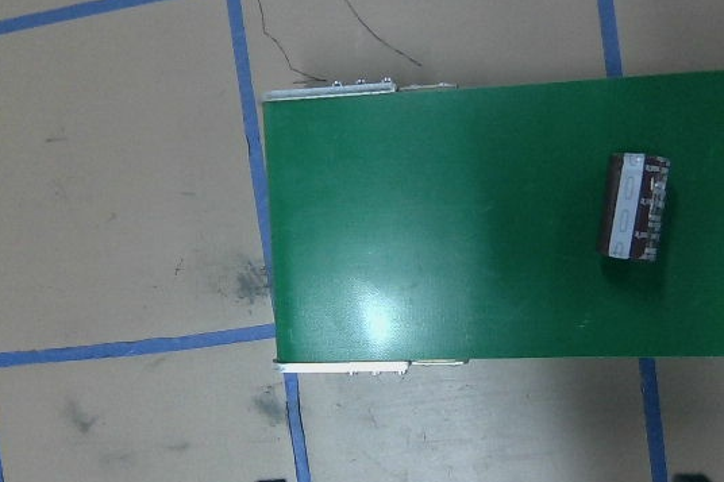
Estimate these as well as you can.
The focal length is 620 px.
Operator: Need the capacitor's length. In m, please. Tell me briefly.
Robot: End to end, the capacitor spans about 0.053m.
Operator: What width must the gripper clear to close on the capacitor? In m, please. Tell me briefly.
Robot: The capacitor is roughly 0.029m across.
